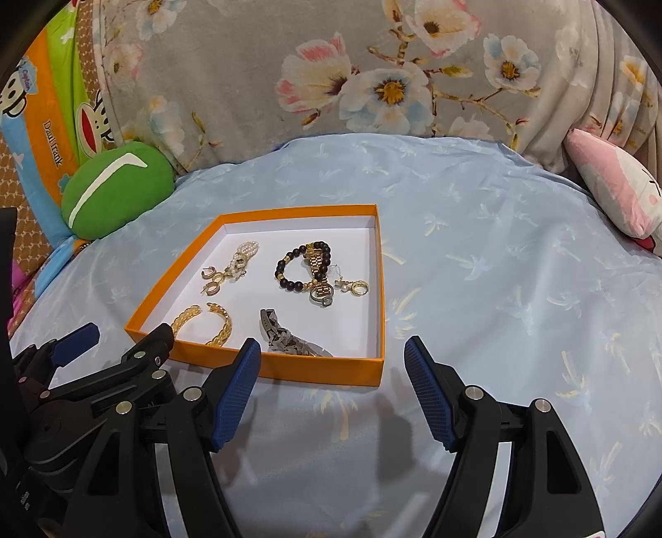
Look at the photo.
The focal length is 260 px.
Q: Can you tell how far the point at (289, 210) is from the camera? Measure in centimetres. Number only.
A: 30.8
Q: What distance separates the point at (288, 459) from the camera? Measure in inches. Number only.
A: 4.6
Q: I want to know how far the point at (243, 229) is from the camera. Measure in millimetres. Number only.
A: 334
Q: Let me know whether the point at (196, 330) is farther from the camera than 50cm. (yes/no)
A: no
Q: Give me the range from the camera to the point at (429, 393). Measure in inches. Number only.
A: 3.3
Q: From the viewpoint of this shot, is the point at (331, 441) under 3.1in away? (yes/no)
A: no
